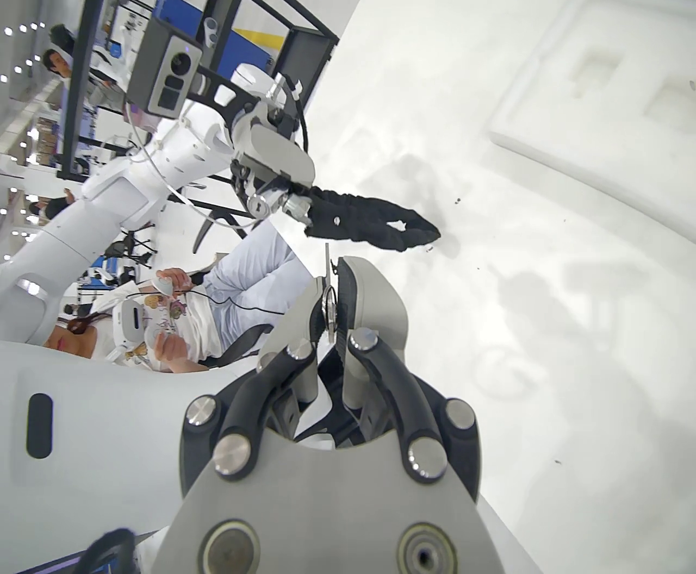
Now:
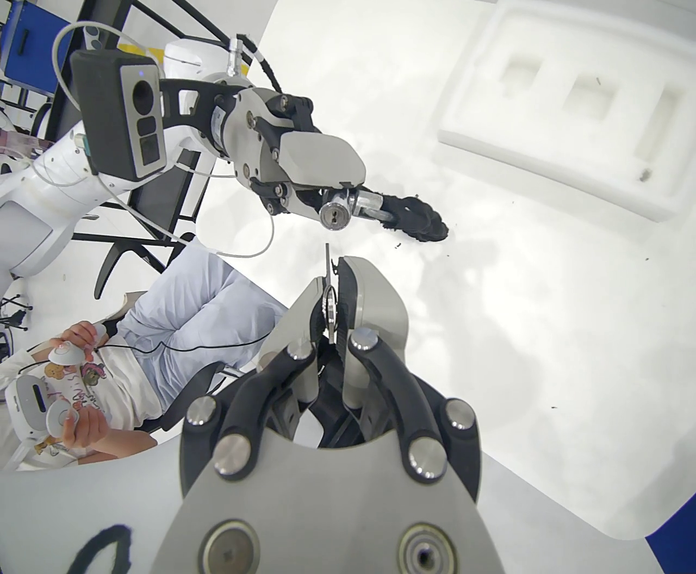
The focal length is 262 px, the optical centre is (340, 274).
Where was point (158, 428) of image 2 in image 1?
[215, 366]
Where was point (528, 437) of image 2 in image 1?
[522, 483]
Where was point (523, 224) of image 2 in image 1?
[572, 247]
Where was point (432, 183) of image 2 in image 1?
[477, 190]
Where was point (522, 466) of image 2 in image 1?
[508, 511]
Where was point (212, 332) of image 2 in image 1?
[267, 298]
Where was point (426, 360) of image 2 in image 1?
[434, 370]
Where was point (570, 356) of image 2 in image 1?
[594, 411]
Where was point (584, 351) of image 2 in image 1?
[612, 411]
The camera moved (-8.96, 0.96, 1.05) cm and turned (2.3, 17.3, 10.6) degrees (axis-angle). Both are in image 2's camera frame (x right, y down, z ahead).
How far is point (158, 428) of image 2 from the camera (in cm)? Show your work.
In image 1: (215, 366)
Lens distortion: too large to triangulate
Depth ≈ 72.0 cm
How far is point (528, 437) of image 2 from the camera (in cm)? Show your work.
In image 1: (522, 483)
Lens distortion: too large to triangulate
Depth ≈ 35.1 cm
